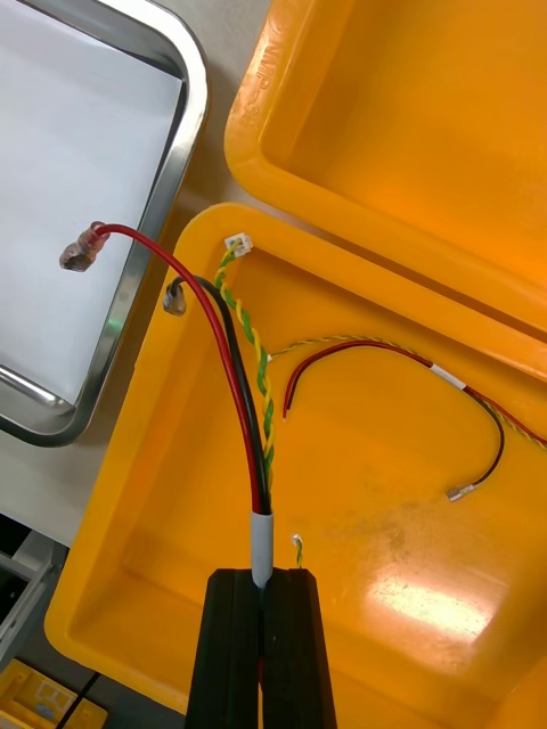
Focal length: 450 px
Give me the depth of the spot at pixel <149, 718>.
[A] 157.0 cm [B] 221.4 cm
[A] 157.0 cm
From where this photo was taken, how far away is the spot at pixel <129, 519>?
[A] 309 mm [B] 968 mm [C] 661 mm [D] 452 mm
[A] 309 mm
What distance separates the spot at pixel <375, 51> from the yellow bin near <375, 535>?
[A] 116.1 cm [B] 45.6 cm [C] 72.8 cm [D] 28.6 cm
[D] 28.6 cm
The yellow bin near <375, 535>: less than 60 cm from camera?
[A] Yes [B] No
[A] Yes
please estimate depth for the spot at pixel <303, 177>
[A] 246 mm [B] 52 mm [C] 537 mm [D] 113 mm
[A] 246 mm
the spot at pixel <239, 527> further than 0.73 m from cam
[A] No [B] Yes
[A] No
